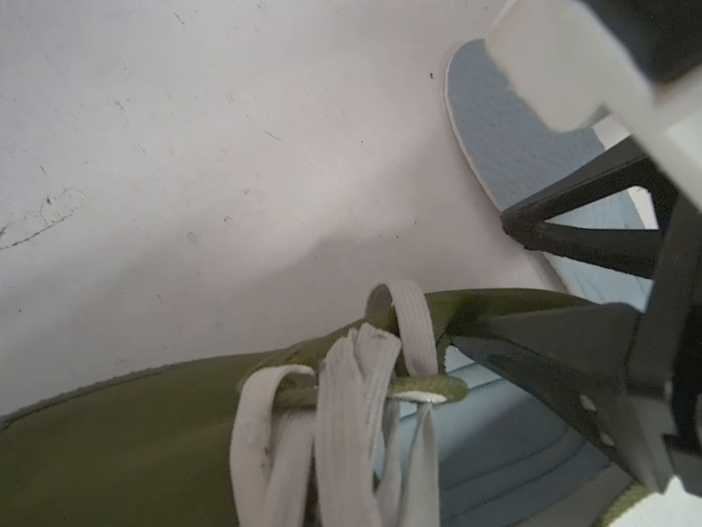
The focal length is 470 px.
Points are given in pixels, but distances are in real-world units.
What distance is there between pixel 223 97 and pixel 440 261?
4.70 inches

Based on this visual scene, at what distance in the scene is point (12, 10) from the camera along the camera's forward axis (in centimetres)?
17.8

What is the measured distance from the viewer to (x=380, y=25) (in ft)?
0.782

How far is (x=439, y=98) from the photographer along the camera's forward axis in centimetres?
24.2

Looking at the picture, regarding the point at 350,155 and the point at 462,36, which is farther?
the point at 462,36

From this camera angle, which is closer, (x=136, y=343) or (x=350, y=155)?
(x=136, y=343)

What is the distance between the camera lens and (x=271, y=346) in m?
0.187

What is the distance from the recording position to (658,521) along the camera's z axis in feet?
0.769

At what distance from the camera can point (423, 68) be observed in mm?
242

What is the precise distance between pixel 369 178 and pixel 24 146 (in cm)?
13.9

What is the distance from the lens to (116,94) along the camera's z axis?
18.5 centimetres

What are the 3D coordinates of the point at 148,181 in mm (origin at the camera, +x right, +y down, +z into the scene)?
(-80, -30, 183)

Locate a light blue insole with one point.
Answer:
(503, 452)

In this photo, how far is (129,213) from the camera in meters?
0.178

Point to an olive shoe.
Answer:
[95,487]

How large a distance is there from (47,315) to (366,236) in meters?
0.127

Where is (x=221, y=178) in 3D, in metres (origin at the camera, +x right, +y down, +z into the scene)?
(-0.054, -0.033, 0.193)

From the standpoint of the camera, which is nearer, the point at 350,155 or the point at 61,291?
the point at 61,291
